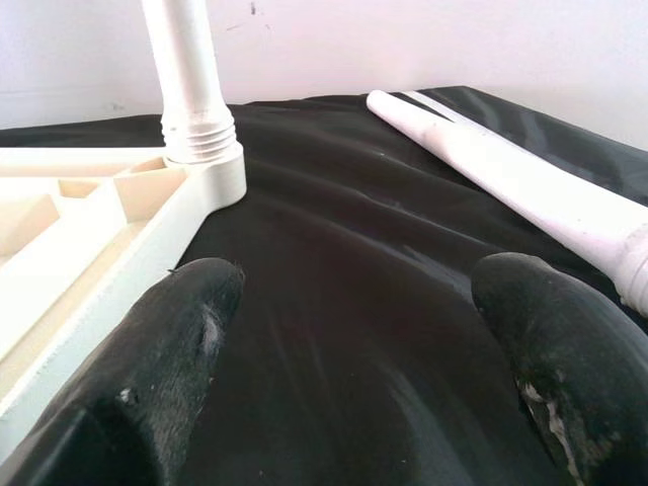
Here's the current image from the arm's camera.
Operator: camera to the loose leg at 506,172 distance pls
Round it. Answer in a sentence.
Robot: The range from the camera to the loose leg at 506,172 is 28 centimeters.
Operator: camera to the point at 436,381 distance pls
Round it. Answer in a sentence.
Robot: The range from the camera to the point at 436,381 is 15 centimeters.
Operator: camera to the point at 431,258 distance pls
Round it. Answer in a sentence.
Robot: The range from the camera to the point at 431,258 is 22 centimeters.
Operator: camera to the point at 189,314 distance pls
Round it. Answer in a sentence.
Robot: The range from the camera to the point at 189,314 is 7 centimeters.
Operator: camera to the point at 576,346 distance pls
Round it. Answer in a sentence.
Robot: The range from the camera to the point at 576,346 is 7 centimeters.
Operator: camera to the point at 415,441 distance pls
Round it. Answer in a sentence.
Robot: The range from the camera to the point at 415,441 is 13 centimeters.
